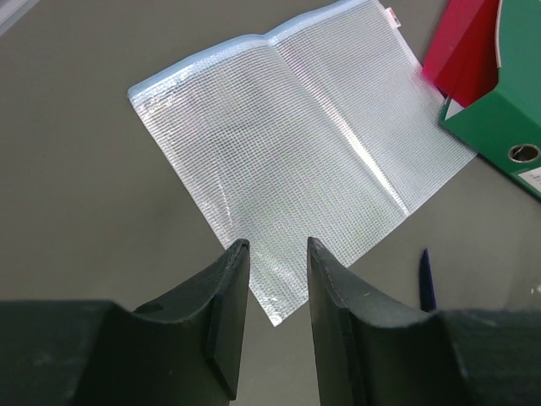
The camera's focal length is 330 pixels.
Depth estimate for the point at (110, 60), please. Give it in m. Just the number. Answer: 0.288
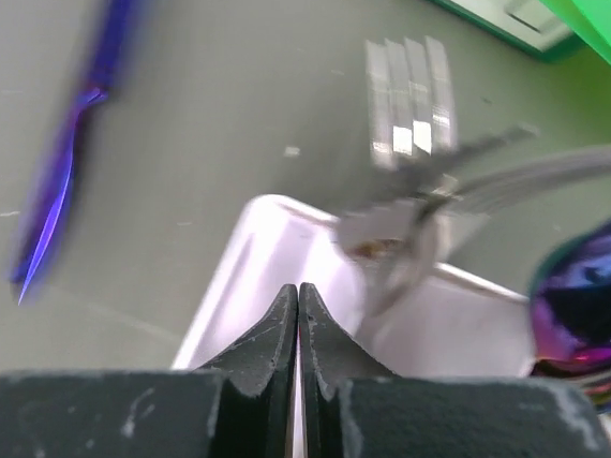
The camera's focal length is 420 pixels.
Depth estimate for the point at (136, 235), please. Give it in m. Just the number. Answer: 0.221
